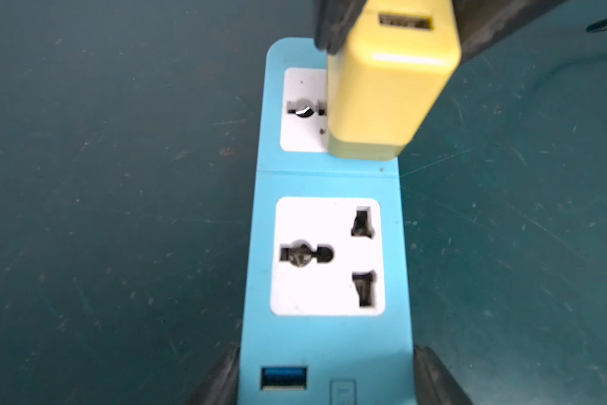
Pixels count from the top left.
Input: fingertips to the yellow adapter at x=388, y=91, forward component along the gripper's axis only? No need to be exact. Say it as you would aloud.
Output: thirteen millimetres
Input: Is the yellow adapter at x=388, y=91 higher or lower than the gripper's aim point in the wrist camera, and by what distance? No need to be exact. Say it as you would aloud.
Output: up by seventy-five millimetres
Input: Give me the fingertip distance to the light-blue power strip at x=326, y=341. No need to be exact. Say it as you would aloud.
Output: eighteen millimetres
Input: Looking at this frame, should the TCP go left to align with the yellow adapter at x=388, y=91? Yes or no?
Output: no
